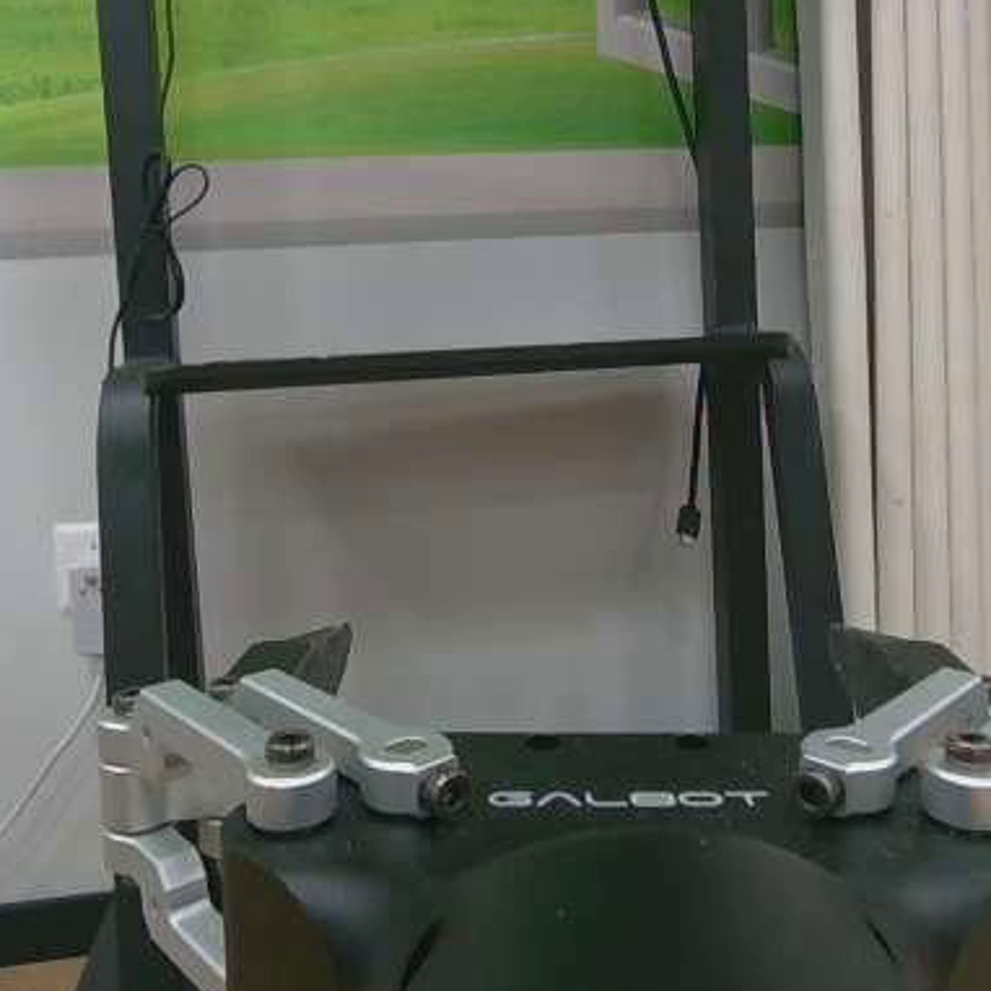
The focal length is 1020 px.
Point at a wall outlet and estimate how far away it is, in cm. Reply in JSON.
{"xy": [73, 535], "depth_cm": 97.4}
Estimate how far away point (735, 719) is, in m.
0.98
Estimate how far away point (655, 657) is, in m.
1.08
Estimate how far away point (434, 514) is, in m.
1.03
